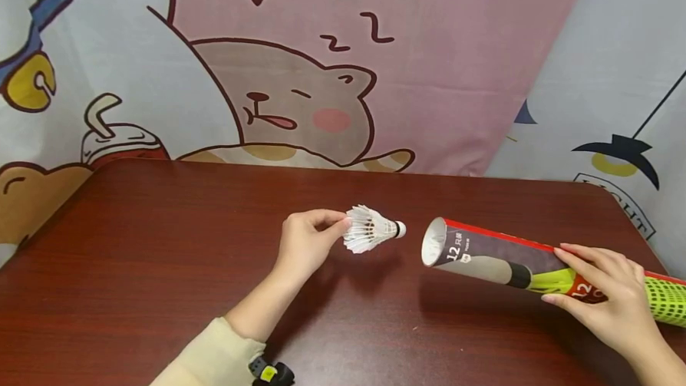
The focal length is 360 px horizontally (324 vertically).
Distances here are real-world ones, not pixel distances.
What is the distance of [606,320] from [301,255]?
0.34 meters

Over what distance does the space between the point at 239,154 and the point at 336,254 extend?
0.31 m

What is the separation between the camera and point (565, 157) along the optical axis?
0.67m

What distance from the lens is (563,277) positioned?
0.41 meters

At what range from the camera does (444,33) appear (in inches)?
19.42

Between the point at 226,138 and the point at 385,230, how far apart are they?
390mm

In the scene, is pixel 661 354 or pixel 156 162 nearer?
pixel 661 354

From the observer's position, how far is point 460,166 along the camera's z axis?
0.69 meters

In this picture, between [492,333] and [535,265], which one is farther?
[492,333]

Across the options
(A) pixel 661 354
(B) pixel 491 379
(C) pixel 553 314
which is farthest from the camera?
(C) pixel 553 314

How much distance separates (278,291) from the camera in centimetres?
40.4

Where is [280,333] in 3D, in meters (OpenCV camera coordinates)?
(-0.081, 0.202, 0.482)

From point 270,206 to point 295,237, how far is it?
0.742 ft

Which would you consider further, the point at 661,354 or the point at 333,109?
the point at 333,109

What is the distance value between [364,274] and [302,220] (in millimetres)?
159

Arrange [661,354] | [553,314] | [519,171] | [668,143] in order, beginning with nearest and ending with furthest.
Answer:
[661,354]
[553,314]
[668,143]
[519,171]

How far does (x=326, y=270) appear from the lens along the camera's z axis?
0.55m

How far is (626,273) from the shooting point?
1.278 feet

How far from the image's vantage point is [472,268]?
0.40 metres

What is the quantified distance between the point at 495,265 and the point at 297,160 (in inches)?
17.55

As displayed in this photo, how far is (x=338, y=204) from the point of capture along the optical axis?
25.77 inches

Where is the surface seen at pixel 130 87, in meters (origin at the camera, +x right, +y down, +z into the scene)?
(-0.356, -0.197, 0.623)

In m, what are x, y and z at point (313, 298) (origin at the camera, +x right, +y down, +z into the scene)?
(-0.041, 0.164, 0.515)
